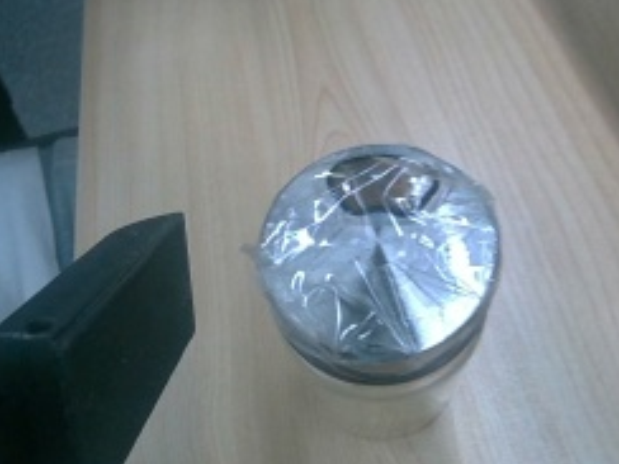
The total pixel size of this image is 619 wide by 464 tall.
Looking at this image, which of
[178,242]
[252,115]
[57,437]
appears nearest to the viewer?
[57,437]

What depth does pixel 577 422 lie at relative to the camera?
27.4 cm

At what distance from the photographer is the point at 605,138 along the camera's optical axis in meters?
0.36

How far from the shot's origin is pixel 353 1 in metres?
0.46

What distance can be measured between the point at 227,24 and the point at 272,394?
1.015 feet

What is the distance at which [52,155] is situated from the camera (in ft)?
1.61

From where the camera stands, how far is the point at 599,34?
0.41 m

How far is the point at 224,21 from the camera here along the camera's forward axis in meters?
0.47

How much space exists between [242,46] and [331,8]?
0.08 m

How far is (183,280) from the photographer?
98mm

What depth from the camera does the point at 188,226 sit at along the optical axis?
0.37 meters

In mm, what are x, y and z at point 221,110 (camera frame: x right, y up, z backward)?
(-64, 91, -416)

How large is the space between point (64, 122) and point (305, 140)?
1038 mm

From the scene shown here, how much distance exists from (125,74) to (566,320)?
369 millimetres

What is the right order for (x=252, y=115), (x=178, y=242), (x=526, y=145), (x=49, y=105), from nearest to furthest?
(x=178, y=242)
(x=526, y=145)
(x=252, y=115)
(x=49, y=105)

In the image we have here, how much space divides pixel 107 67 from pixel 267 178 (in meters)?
0.18

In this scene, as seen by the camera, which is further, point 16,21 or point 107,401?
point 16,21

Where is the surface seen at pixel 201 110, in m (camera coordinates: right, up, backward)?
(-0.079, 0.091, -0.419)

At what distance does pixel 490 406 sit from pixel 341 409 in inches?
3.09

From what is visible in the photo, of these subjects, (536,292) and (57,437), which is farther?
(536,292)

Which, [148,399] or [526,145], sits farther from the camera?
[526,145]

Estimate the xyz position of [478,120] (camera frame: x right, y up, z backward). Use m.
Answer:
(0.120, 0.080, -0.380)

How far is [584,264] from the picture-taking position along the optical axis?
0.32 metres
